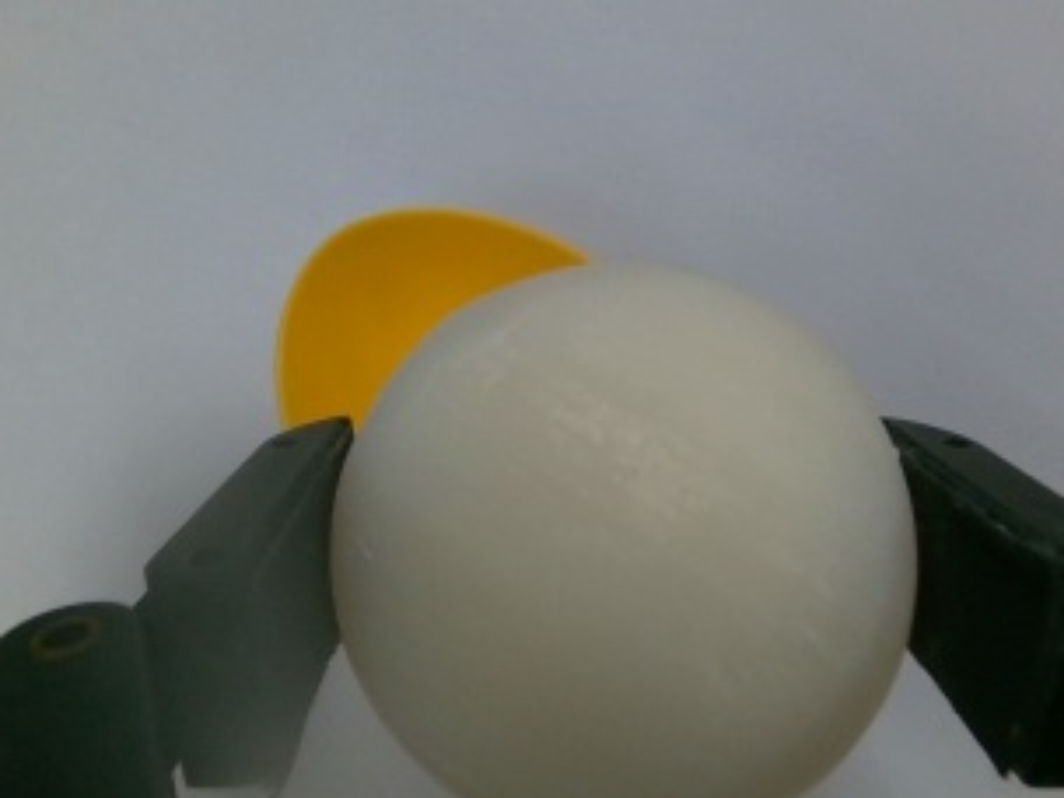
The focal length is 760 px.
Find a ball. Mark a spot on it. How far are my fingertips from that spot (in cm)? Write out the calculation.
Where the fingertips would meet: at (604, 463), depth ≈ 11.2 cm
Ball: at (624, 551), depth ≈ 7.1 cm
Forward = object depth - fingertip depth = 7.1 - 11.2 = -4.1 cm
Right of the fingertips ≈ -0.1 cm
Down from the fingertips ≈ 0.6 cm
Distance = √(forward² + right² + down²) = √((-4.1)² + (-0.1)² + 0.6²) = 4.1 cm
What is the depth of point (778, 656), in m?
0.072
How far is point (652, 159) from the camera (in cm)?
21.4
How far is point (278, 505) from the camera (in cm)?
7.6
